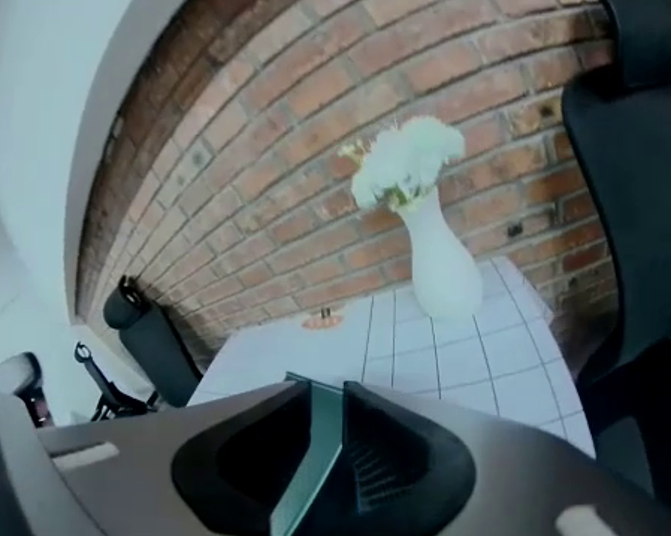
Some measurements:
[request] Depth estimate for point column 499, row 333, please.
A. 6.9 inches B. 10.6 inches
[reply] B
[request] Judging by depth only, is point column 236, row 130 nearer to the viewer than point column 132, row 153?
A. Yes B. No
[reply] A
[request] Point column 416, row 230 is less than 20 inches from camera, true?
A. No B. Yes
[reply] B
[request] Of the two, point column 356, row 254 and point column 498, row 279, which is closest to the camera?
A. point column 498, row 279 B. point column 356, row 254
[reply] A
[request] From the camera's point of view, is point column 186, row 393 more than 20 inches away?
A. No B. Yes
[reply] B
